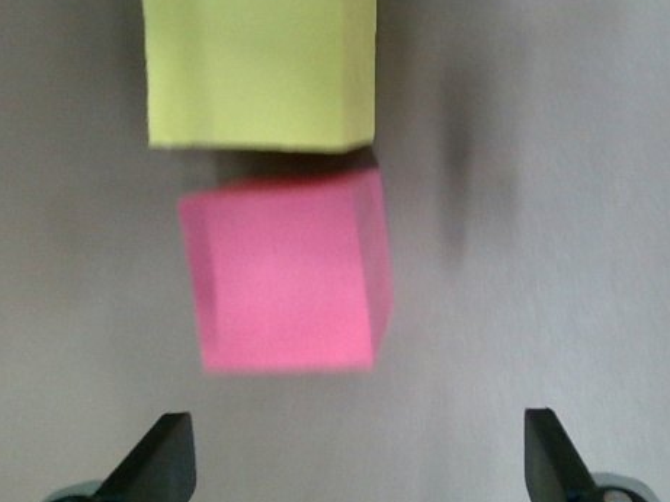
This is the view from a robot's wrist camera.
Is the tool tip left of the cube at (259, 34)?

Nope

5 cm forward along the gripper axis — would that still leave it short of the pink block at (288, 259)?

Nope

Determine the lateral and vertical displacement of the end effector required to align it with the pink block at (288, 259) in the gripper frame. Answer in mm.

Left: 25 mm, up: 41 mm

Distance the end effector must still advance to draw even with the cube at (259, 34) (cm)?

About 1.7 cm

